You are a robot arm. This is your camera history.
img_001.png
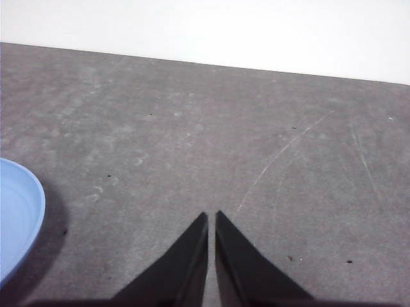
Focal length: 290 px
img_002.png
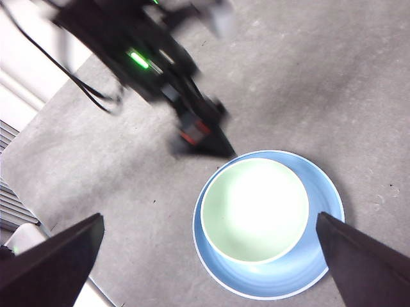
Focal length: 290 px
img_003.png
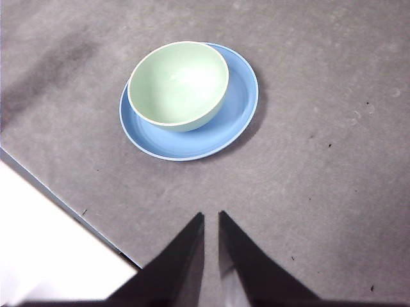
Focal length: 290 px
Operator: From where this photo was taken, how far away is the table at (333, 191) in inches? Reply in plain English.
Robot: Close to 13.4 inches.
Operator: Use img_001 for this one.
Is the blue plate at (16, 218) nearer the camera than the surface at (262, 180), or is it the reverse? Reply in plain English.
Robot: The blue plate at (16, 218) is nearer the lens.
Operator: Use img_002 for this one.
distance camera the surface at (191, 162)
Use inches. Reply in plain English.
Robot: Estimated at 19.6 inches.
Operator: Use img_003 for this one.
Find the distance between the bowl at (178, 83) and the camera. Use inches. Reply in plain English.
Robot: Estimated at 17.0 inches.
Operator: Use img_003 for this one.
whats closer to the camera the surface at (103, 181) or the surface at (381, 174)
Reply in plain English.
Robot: The surface at (381, 174) is closest.
